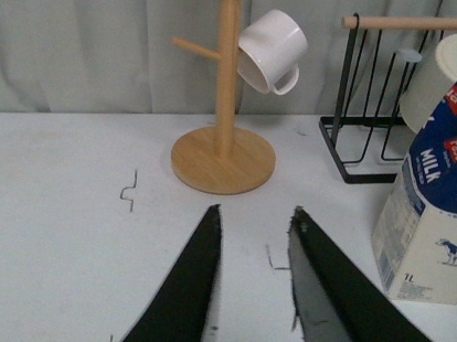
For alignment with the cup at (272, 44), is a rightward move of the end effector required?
Yes.
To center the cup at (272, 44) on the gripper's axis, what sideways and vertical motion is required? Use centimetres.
It's 5.9cm to the right and 9.6cm down.
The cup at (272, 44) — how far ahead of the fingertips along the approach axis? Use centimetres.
About 36.0cm along the axis.
